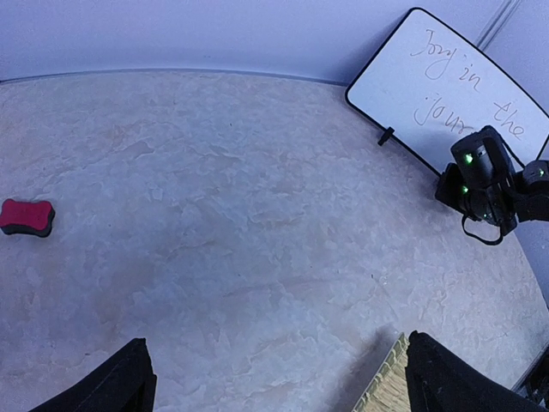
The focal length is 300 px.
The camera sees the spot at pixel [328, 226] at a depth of 0.406 m.
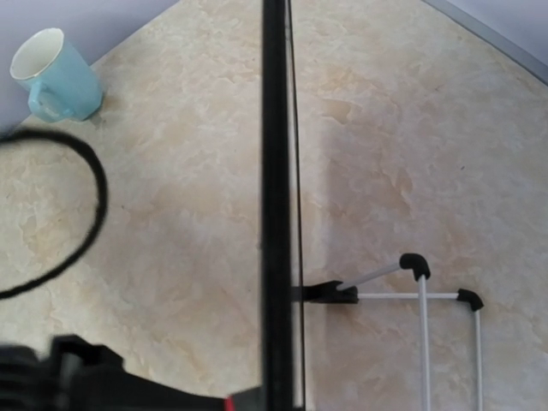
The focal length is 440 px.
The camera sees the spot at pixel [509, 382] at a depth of 0.322 m.
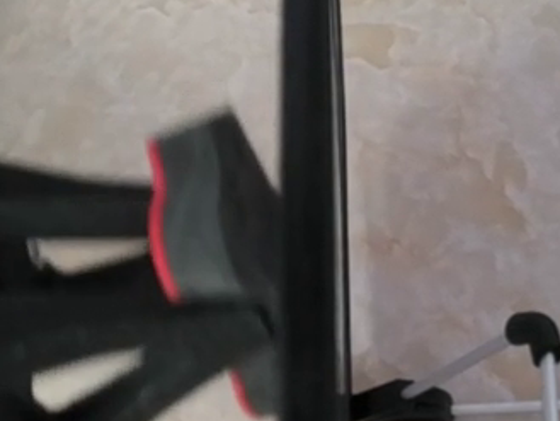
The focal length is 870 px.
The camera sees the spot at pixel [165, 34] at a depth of 0.535 m.
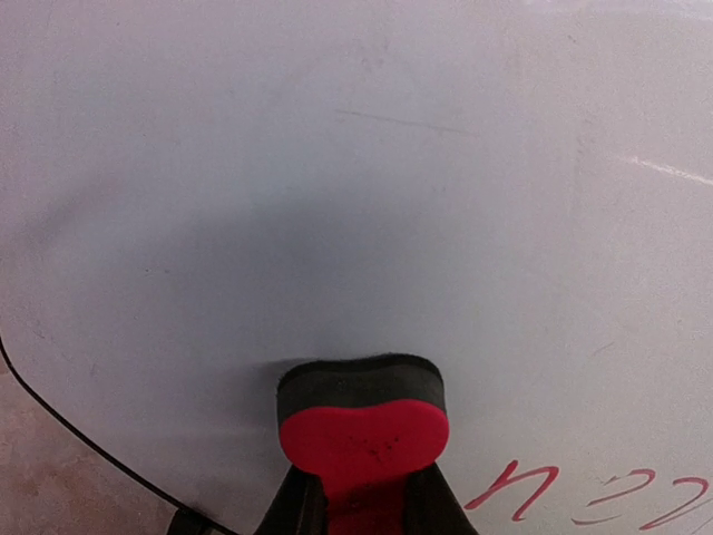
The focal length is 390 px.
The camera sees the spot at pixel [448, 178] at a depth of 0.068 m.
